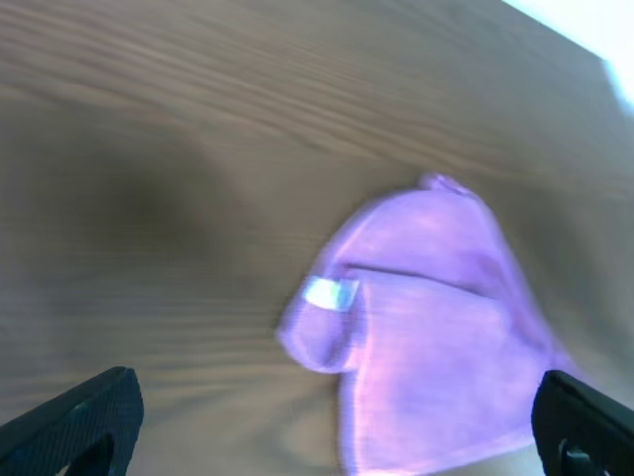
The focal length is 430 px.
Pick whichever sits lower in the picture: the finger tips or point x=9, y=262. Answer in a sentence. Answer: In the picture, the finger tips appear lower than point x=9, y=262.
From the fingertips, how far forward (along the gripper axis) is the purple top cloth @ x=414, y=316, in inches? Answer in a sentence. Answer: In the pointing direction, the distance still to close between the jaws and the purple top cloth @ x=414, y=316 is 8 in.
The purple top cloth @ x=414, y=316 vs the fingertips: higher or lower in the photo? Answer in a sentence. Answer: The purple top cloth @ x=414, y=316 is higher in the photo.
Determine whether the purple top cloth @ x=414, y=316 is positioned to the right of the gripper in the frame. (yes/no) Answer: yes
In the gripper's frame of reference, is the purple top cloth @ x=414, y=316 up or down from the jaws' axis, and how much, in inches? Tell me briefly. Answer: Go 5 in down.
